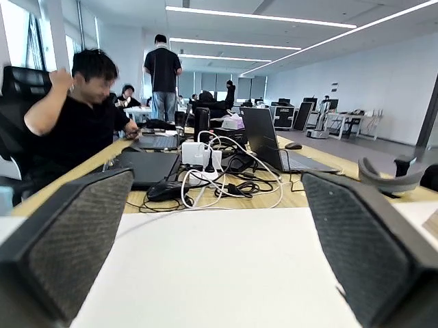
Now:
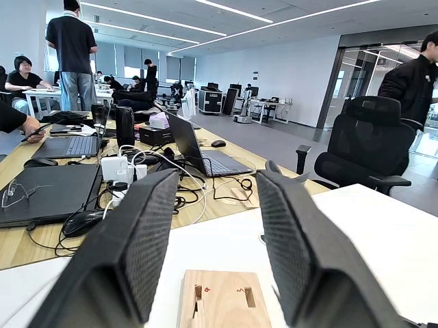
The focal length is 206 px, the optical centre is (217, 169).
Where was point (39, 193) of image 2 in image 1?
[131, 167]
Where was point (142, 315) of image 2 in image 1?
on the gripper
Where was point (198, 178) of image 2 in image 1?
[273, 172]
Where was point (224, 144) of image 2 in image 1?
[299, 147]
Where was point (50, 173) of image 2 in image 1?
[140, 155]
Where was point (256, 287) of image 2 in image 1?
hidden
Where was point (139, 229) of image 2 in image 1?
on the gripper
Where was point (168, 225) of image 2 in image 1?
on the gripper
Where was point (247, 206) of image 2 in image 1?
hidden
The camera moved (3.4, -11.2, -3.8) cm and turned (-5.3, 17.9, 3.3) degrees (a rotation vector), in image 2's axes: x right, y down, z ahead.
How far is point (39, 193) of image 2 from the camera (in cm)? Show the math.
Match in image 1: (131, 167)
Lens distortion: small
With the camera's turn undone = (131, 167) rotated by (5.3, -17.9, -3.3) degrees = (39, 153)
Parallax in y = 153 − 193 = -40 px
Pixels from centre = 153 − 169 = -16 px
Depth = (focal length × move down − pixels from centre × move ahead) / parallax = (206 × (-11.2) − (-16) × (-3.8)) / (-40) = (-2307.2 − 60.8) / (-40) = -2368 / (-40) = 59.2 cm
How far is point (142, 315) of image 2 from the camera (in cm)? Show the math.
Match in image 1: it moves with the camera, so can't triangulate
Estimated depth ≈ 6.0 cm
